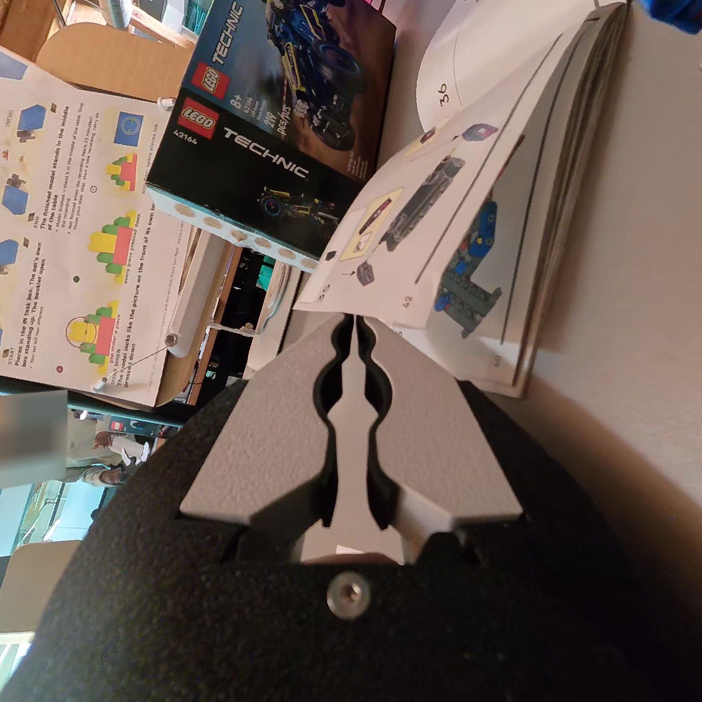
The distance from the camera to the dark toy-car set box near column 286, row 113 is 10 inches.
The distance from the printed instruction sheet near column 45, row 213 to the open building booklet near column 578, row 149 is 17 inches.
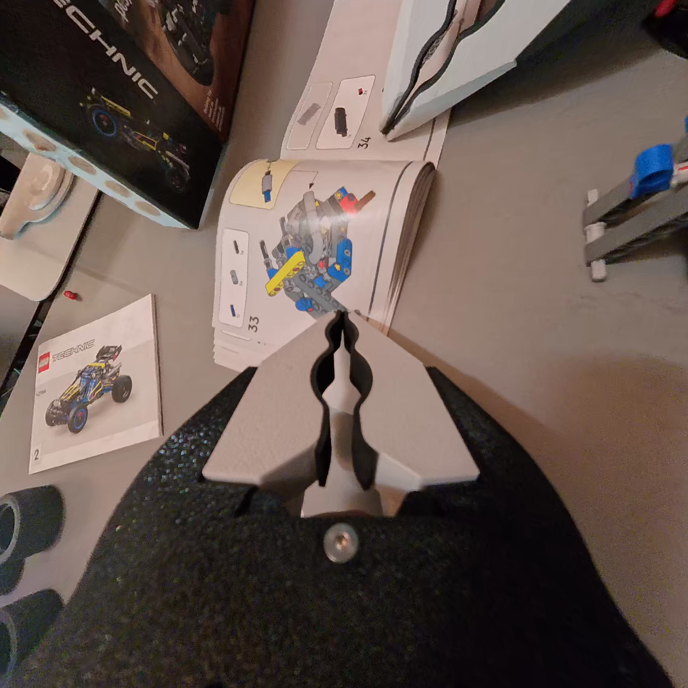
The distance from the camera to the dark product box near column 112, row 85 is 6 inches.
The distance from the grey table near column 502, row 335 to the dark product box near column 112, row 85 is 9 inches.
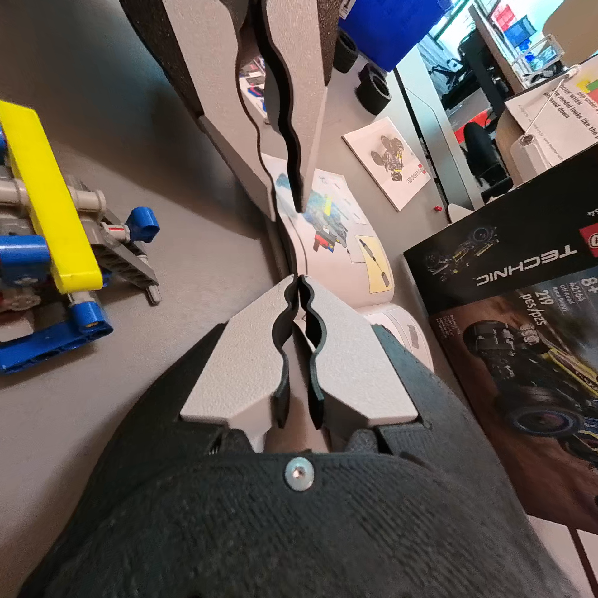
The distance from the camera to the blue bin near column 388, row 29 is 14 inches.
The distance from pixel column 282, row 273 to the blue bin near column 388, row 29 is 18 inches.
